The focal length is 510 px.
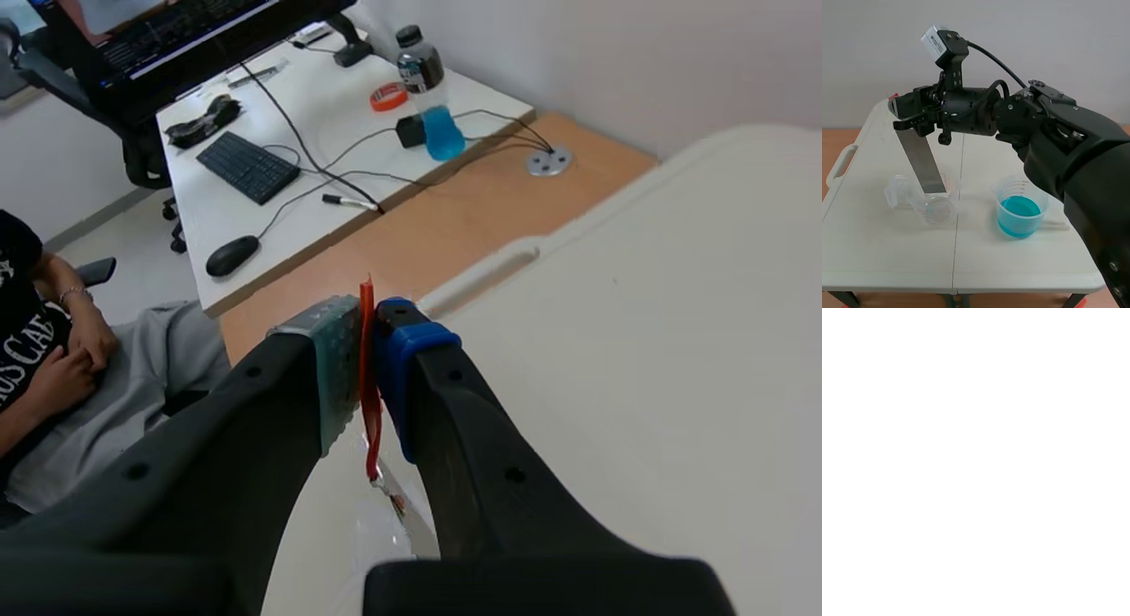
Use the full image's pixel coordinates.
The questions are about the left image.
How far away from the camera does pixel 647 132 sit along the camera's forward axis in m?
0.73

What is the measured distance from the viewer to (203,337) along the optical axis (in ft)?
3.69

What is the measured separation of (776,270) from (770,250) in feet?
0.06

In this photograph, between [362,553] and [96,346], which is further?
[96,346]

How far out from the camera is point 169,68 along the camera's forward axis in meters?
1.09

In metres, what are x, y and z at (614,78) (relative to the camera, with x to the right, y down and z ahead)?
(0.285, -0.329, 0.722)

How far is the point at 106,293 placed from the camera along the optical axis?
2.49 m

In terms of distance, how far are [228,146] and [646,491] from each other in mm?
1247

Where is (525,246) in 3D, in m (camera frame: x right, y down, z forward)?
(0.087, -0.049, 0.412)

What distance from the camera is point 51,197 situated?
9.318 ft

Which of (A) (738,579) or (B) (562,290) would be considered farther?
(B) (562,290)

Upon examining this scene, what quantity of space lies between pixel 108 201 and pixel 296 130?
2.37 meters

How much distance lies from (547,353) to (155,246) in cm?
275.4

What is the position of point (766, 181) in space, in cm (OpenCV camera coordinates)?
(25.5, -9.0, 36.2)

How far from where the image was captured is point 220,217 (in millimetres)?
1052

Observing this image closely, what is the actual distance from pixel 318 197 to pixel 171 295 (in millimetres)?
1615

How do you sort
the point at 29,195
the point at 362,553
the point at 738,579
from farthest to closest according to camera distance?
the point at 29,195 > the point at 362,553 > the point at 738,579

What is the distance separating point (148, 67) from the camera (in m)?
1.07

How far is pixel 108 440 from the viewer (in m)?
0.94

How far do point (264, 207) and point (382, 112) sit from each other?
340mm

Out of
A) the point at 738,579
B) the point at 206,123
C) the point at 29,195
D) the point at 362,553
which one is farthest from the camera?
the point at 29,195

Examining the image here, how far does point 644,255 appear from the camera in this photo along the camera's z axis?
1.170 ft

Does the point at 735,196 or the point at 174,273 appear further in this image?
the point at 174,273
